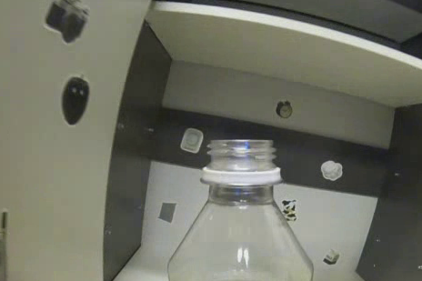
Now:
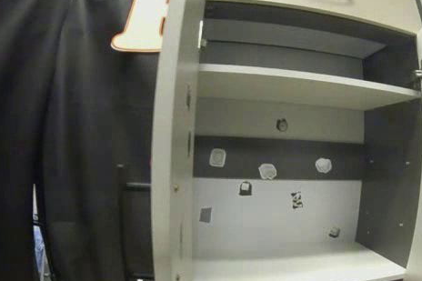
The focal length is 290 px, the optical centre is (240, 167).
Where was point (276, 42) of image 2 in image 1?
[292, 4]
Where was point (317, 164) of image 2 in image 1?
[324, 168]
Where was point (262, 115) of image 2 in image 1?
[260, 93]
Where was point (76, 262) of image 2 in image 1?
hidden
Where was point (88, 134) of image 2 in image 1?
hidden
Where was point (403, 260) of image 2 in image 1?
out of view
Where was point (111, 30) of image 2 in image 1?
out of view
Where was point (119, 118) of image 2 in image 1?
hidden
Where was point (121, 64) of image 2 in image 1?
hidden
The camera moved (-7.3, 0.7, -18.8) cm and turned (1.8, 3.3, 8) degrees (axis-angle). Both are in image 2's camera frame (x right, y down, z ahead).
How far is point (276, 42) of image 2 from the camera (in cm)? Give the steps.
Match in image 1: (292, 4)
Lens distortion: too large to triangulate
Depth ≈ 71.2 cm
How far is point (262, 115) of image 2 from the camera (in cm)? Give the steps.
Match in image 1: (260, 93)
Lens distortion: too large to triangulate
Depth ≈ 74.7 cm
